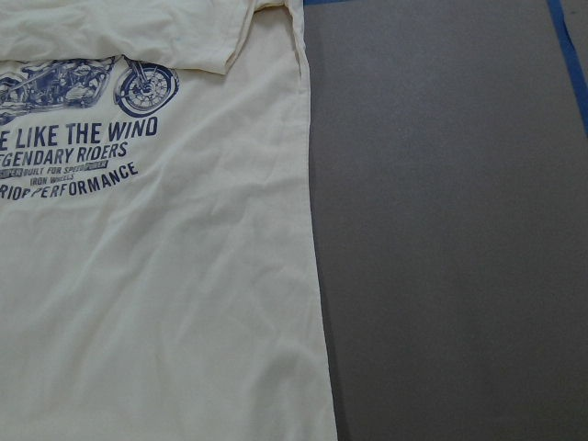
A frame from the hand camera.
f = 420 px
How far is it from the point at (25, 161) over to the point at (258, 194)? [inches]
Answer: approx 7.2in
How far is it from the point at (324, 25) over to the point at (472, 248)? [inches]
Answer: approx 8.2in
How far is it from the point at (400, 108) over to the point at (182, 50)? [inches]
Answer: approx 7.0in
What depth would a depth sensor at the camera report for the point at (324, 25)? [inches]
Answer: Looks like 13.5in.
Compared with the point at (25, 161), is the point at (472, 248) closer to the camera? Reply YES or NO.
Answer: YES
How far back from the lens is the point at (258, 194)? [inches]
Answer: It's 11.7in away.
